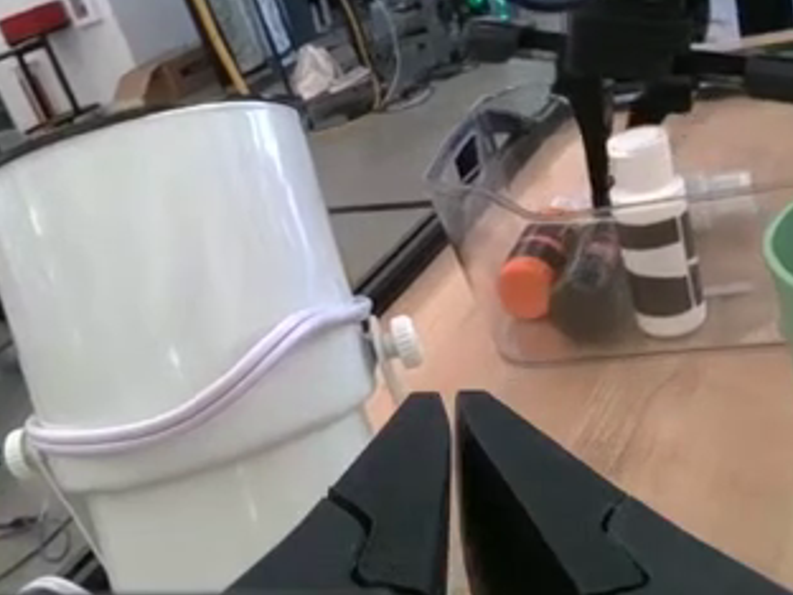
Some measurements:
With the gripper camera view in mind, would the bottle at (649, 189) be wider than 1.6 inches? nope
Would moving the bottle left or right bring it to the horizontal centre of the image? left
